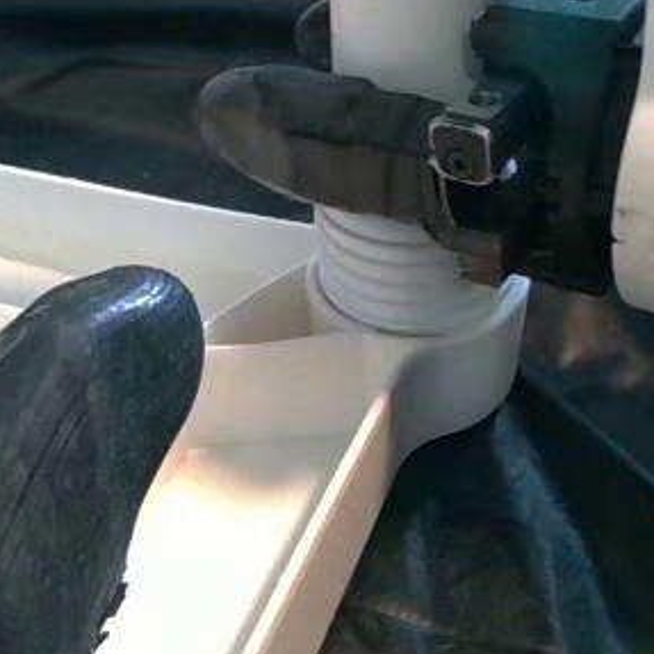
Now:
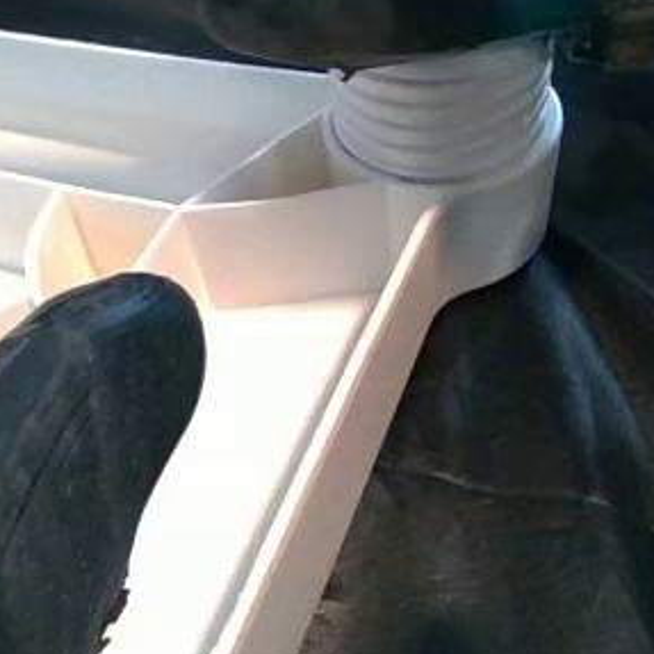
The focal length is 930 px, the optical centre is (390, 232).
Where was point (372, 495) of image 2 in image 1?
[338, 633]
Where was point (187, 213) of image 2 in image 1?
hidden
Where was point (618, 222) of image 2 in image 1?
[587, 375]
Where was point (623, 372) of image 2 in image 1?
[586, 523]
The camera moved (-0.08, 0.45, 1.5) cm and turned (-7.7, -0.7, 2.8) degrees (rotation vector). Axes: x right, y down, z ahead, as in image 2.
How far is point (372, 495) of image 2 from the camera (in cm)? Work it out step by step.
In image 1: (338, 633)
Lens distortion: small
Without the rotation = (338, 633) rotated by (7.7, 0.7, -2.8) degrees = (367, 494)
Shift in x = 367 − 372 = -5 px, too small to triangulate
Depth ≈ 18.0 cm
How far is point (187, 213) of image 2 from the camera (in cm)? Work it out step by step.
In image 1: hidden, so can't triangulate
Depth ≈ 20.1 cm
